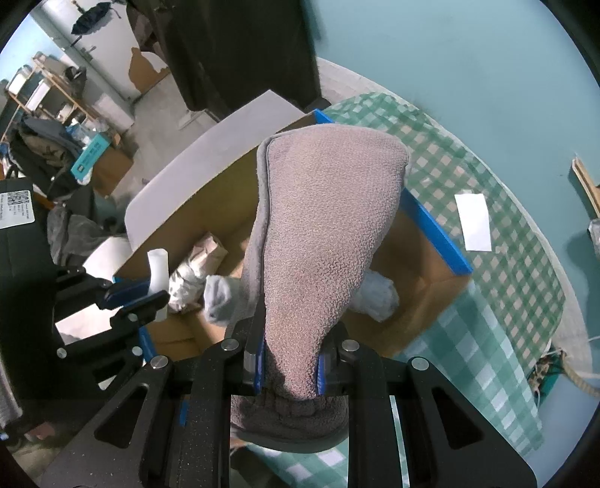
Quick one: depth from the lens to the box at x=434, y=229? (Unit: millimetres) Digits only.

164

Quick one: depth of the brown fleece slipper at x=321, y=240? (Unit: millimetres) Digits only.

98

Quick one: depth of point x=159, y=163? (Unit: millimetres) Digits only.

1357

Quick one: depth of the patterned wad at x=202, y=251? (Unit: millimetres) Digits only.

261

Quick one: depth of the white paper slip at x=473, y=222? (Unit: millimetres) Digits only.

532

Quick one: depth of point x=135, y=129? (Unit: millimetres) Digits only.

1576

